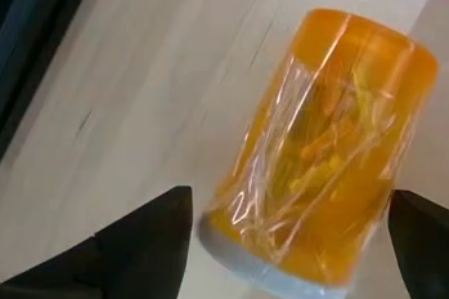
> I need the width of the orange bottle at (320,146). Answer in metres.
The orange bottle at (320,146): about 0.039 m.
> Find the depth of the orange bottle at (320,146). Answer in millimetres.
Maybe 99 mm.
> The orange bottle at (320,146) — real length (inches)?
Somewhere around 2.7 in.
